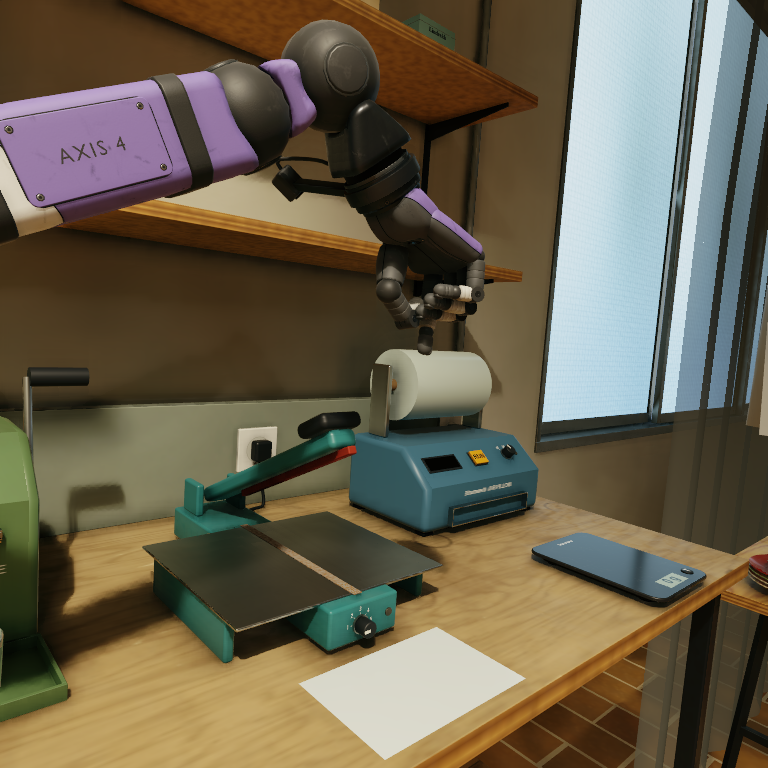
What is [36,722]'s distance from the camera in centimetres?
51.0

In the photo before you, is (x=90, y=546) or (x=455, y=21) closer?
(x=90, y=546)

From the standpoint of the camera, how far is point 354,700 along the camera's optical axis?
570mm

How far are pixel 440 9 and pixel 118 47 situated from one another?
77.9cm

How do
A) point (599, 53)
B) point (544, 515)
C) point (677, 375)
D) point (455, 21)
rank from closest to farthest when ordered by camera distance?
1. point (544, 515)
2. point (455, 21)
3. point (599, 53)
4. point (677, 375)

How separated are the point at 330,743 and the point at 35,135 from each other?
50.4 cm

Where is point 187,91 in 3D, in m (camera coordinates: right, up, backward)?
(-0.124, 0.185, -0.374)

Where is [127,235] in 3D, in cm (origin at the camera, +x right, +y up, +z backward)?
(-41.1, 23.8, -94.9)

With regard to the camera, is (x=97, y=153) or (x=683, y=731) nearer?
(x=97, y=153)

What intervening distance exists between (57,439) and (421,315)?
0.675m

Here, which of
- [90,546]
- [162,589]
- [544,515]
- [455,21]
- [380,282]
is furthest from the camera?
[455,21]

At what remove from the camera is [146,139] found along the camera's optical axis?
361 mm

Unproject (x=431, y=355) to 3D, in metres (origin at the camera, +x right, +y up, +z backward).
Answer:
(0.095, 0.057, -1.178)

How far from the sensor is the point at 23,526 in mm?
600

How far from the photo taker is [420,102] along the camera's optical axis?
49.23 inches

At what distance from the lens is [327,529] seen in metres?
0.885

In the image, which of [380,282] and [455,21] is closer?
[380,282]

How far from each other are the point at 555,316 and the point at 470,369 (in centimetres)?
85.3

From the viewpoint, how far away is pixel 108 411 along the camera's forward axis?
958 mm

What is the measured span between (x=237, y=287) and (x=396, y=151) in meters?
0.709

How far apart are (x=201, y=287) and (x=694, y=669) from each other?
112.2cm

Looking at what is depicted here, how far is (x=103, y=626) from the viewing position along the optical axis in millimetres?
672

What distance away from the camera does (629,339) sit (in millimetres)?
2314
